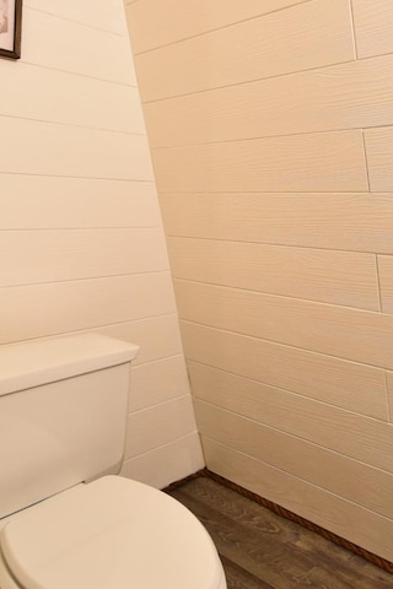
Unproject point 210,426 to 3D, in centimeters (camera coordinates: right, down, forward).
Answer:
(6, 46, 202)

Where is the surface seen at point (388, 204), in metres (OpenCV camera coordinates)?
(0.47, -0.22, 1.24)

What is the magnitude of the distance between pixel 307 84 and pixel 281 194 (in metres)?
0.32

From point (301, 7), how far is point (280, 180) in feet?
1.52

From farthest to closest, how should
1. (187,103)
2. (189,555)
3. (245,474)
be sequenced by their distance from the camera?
1. (245,474)
2. (187,103)
3. (189,555)

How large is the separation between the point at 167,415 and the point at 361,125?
124 cm

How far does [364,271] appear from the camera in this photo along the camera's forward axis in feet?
4.42

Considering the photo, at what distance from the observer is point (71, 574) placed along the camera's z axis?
1061 mm

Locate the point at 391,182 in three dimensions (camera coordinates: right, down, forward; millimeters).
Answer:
(471, -272, 1213)

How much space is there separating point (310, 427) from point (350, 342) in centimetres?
34

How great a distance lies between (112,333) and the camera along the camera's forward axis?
181 centimetres

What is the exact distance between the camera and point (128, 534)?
1.16m

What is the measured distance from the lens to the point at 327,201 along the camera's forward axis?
1364mm

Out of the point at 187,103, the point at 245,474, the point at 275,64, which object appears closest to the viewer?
the point at 275,64

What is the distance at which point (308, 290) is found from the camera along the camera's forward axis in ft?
4.93

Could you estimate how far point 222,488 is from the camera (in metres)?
2.02

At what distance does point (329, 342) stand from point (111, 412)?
612 mm

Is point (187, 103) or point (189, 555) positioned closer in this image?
point (189, 555)

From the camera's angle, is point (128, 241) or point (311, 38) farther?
point (128, 241)

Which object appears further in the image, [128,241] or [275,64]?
[128,241]

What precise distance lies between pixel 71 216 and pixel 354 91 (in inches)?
36.4

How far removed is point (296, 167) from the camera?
140 cm

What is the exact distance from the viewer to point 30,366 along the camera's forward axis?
1296 mm
